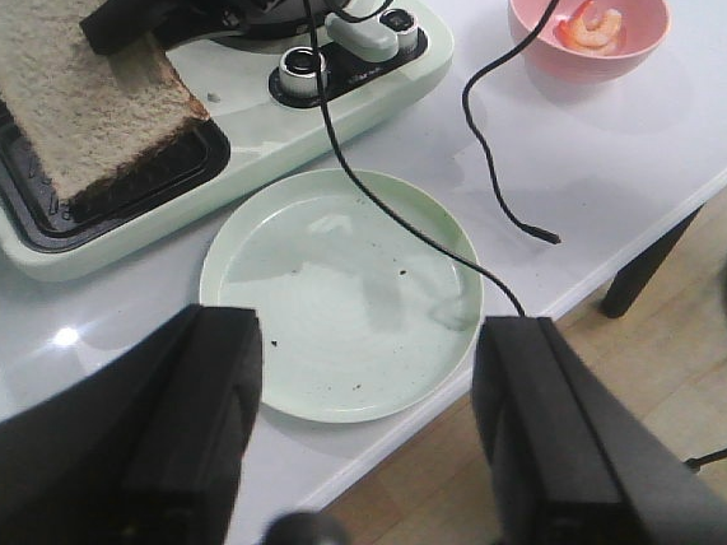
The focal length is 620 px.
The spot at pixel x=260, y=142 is 5.9 cm above the work surface.
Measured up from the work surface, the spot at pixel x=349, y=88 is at 6.0 cm.
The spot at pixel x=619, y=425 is 30.6 cm above the work surface.
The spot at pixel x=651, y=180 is 0.0 cm above the work surface.
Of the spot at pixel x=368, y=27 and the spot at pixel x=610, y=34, the spot at pixel x=610, y=34 is lower.
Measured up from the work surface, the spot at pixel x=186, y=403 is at 30.1 cm.
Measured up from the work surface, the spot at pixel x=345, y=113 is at 5.8 cm.
